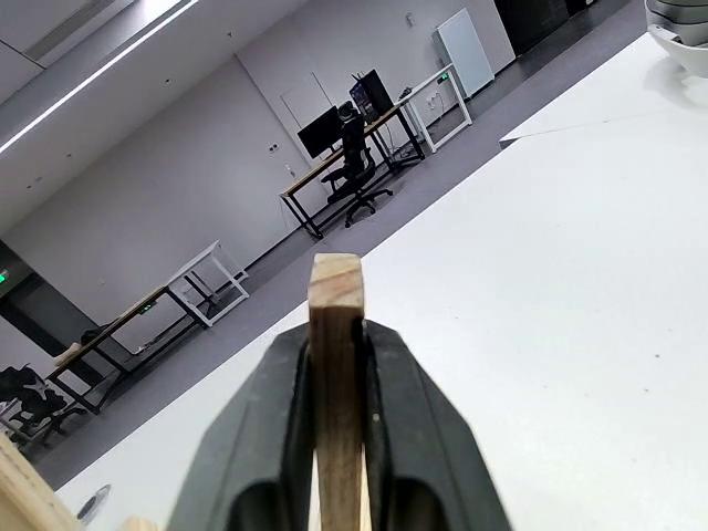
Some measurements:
Can you tell how far the spot at (488, 339) is from the camera? Roughly 0.229 m
what is distance of the spot at (93, 498) to the camera Roughly 0.399 m
For this image, is the camera closer to the spot at (37, 487) or not, when compared with the spot at (328, 492)? No
Figure out whether the spot at (386, 365) or the spot at (456, 193) is nearer the camera. The spot at (386, 365)
distance camera the spot at (361, 394) Roughly 0.080 m
